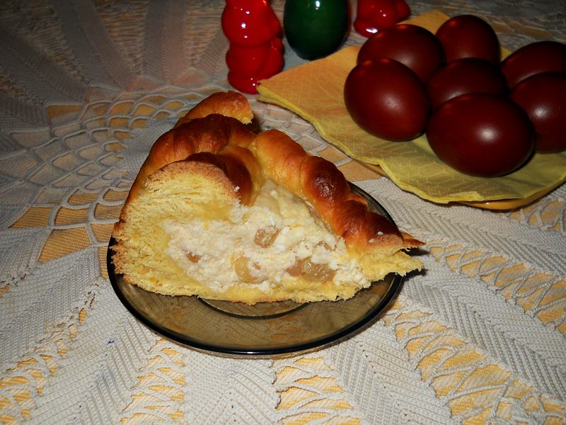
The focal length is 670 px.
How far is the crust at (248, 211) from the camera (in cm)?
30.9
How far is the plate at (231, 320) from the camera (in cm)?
31.5
